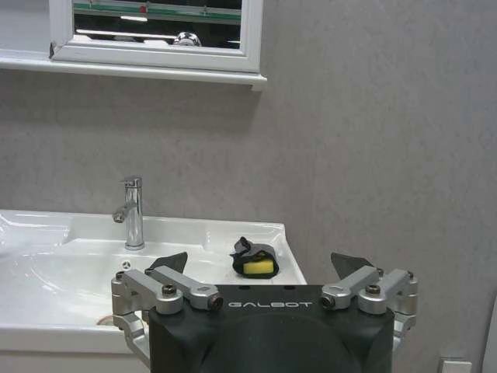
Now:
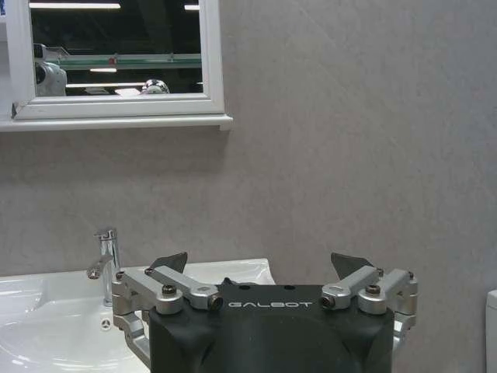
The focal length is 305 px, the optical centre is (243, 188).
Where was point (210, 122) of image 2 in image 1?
[243, 80]
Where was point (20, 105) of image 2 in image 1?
[58, 45]
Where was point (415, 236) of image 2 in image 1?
[436, 220]
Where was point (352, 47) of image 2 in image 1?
[403, 13]
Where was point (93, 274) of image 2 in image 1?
[118, 218]
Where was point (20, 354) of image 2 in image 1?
[50, 281]
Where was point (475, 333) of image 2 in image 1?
[479, 321]
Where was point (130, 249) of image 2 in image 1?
[153, 199]
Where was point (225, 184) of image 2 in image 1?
[251, 146]
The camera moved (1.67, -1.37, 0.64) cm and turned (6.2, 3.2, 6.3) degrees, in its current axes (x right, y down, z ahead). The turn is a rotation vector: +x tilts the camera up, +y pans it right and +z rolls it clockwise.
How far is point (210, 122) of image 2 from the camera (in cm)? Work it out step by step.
In image 1: (243, 80)
Lens distortion: small
Corrected for the turn = (243, 80) rotated by (-6.2, -3.2, -6.3) degrees = (216, 117)
Parallax in x = 216 - 210 = 6 px, too small to triangulate
Depth ≈ 73.3 cm
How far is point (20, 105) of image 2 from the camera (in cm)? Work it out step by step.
In image 1: (58, 45)
Lens distortion: small
Corrected for the turn = (58, 45) rotated by (-6.2, -3.2, -6.3) degrees = (29, 101)
Parallax in x = 29 - 20 = 9 px, too small to triangulate
Depth ≈ 68.5 cm
